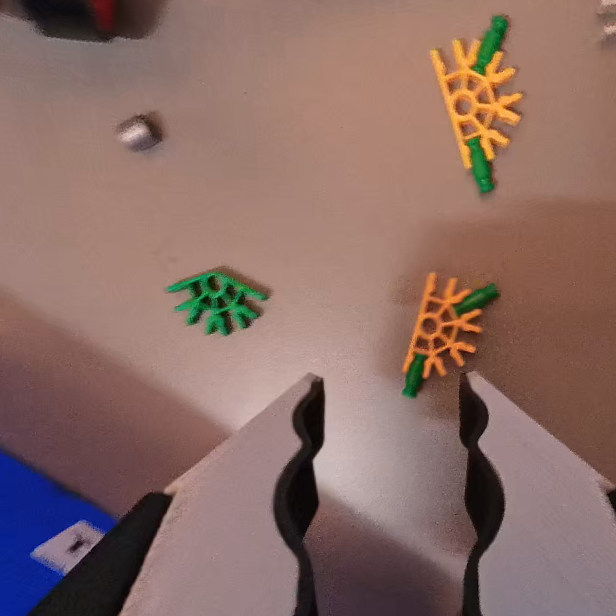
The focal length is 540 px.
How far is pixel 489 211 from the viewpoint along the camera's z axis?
19.7 cm

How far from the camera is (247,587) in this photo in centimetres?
7.1

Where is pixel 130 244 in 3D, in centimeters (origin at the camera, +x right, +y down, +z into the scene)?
(-6.4, -1.9, 23.1)

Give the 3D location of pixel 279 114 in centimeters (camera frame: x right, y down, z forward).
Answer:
(-0.6, -6.4, 21.5)

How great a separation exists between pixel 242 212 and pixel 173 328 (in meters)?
0.052

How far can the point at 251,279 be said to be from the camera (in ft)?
0.722

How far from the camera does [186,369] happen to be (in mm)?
228

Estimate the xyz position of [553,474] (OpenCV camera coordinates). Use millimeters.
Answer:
(44, 30, 86)

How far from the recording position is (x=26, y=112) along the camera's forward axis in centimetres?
23.8

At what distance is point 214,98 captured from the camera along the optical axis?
0.221 metres

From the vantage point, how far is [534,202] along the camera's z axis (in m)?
0.194

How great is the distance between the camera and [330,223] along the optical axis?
0.695ft

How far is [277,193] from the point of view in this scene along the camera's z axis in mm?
217
